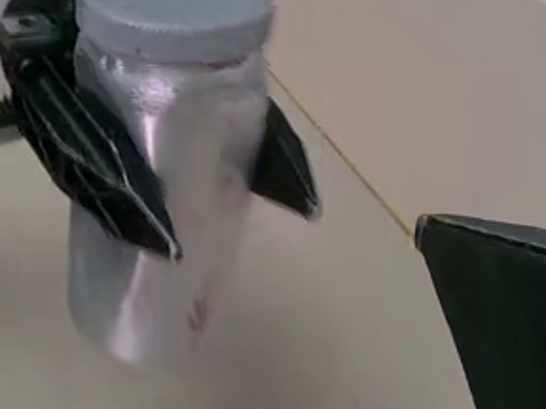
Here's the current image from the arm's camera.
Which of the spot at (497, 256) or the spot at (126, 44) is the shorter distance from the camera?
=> The spot at (497, 256).
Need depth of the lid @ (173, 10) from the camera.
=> Roughly 184 mm from the viewpoint.
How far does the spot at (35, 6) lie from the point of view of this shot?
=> 223 mm.
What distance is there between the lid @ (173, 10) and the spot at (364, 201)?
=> ~326 mm
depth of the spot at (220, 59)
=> It's roughly 182 mm from the lens.
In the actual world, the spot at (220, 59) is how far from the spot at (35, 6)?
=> Just about 78 mm.
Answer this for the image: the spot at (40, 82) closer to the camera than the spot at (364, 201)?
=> Yep
